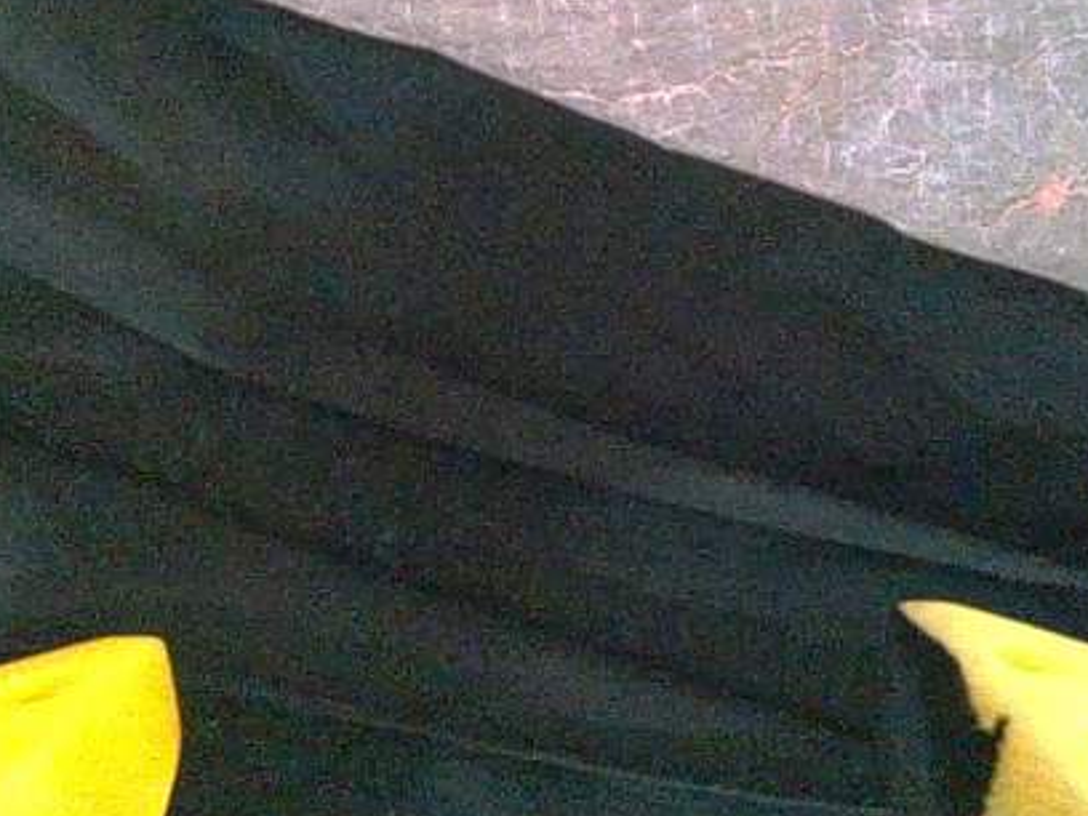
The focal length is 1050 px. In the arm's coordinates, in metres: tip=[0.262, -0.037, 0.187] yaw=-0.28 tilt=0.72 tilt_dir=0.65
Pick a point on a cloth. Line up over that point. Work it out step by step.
Cloth: at (470, 406)
Where the gripper would land: (193, 491)
Gap right in the picture ≈ 0.072 m
Gap up in the picture ≈ 0.019 m
Picture right, in the arm's axes = (cos(yaw), sin(yaw)) = (cos(-0.28), sin(-0.28)) = (0.961, -0.276)
Picture up, in the arm's axes = (-sin(yaw), cos(yaw)) = (0.276, 0.961)
Move = gap right × picture right + gap up × picture up = 0.072 × (0.961, -0.276) + 0.019 × (0.276, 0.961) = (0.074, -0.002) m
Target = tip + move = (0.262, -0.037) + (0.074, -0.002) = (0.336, -0.039) m
Distance to move = √(0.074² + (-0.002)²) = 0.074 m
Lined up before the move (within 0.02 m)? 0.074 ≥ 0.02, so no
